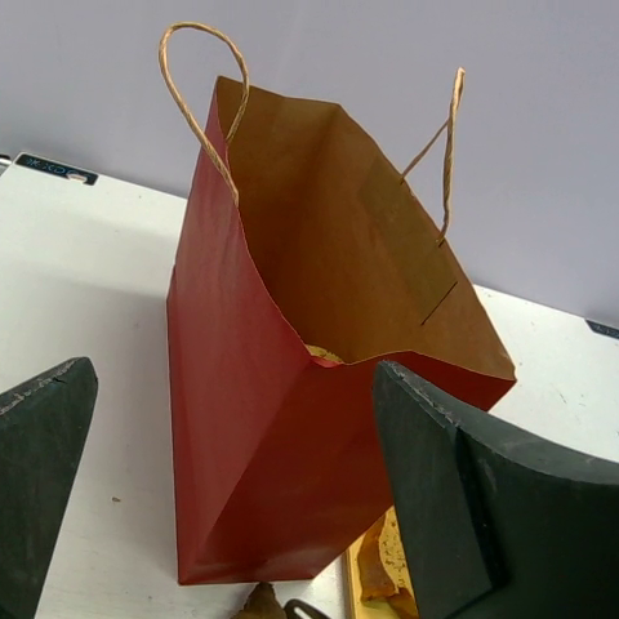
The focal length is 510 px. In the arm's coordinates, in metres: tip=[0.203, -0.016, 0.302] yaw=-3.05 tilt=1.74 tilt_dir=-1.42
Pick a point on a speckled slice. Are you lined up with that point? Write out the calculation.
Speckled slice: at (388, 568)
Spot straight below the gripper: below the picture
Offset right in the picture: about 0.212 m
Offset up in the picture: about 0.077 m
Picture right, in the arm's axes = (cos(yaw), sin(yaw)) = (cos(-3.05), sin(-3.05)) = (-0.996, -0.091)
Picture up, in the arm's axes = (-sin(yaw), cos(yaw)) = (0.091, -0.996)
Move = offset right * picture right + offset up * picture up = 0.212 * (-0.996, -0.091) + 0.077 * (0.091, -0.996) = (-0.204, -0.096) m
Target = tip + move = (0.203, -0.016) + (-0.204, -0.096) = (-0.001, -0.112) m
Length of the move = sqrt((-0.204)^2 + (-0.096)^2) = 0.225 m
Lined up (within 0.02 m)? 0.225 >= 0.02, so no
